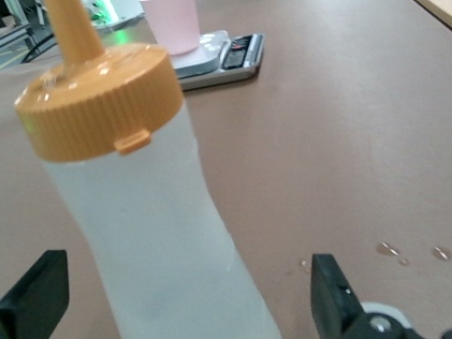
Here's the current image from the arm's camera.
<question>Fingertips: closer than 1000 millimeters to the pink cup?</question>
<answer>Yes.</answer>
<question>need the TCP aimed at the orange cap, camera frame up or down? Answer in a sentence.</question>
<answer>In my own camera frame, to point at the orange cap I have to go up.</answer>
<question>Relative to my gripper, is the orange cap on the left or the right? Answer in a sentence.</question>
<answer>The side of the gripper that the orange cap is on is the left.</answer>
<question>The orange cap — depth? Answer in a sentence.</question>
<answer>The distance from the camera to the orange cap is 113 millimeters.</answer>
